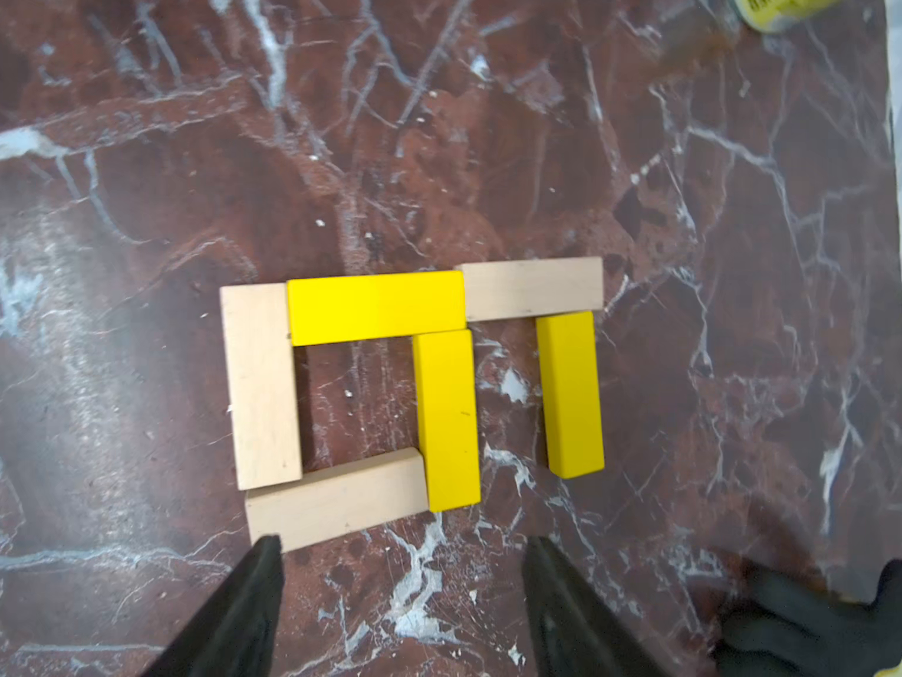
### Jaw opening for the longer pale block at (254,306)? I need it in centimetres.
3.0 centimetres

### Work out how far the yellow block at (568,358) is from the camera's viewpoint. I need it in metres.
0.233 metres

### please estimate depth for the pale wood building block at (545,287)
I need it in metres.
0.226 metres

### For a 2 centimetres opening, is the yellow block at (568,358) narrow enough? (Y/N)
N

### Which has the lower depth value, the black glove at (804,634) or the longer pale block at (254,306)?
the longer pale block

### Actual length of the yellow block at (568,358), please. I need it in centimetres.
9.0 centimetres

